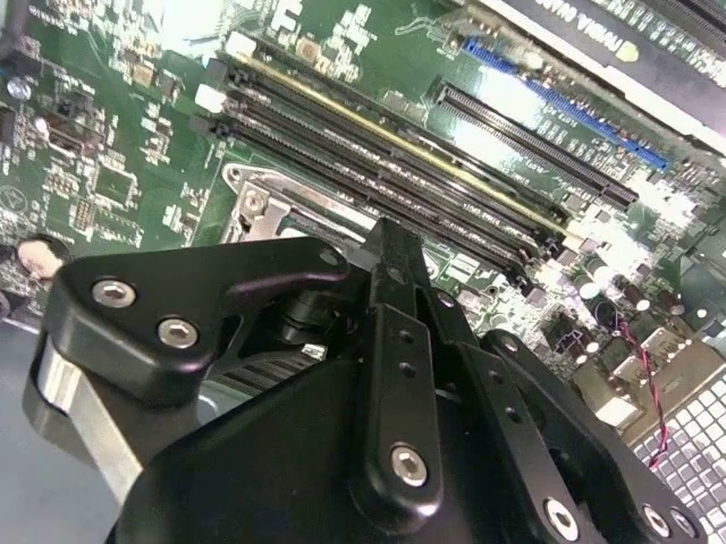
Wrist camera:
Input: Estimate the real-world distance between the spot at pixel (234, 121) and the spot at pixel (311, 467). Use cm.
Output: 14.6 cm.
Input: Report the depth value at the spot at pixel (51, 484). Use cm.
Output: 25.3 cm.
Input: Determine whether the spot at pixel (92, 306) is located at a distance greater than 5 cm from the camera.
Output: Yes.
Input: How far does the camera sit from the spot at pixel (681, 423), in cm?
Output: 19.6 cm.
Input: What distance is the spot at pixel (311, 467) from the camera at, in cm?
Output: 6.5 cm.
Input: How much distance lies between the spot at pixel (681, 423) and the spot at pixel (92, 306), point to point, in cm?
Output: 23.1 cm.
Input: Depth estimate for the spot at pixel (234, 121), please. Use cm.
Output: 17.4 cm.
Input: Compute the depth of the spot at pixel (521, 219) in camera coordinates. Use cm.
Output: 19.0 cm.
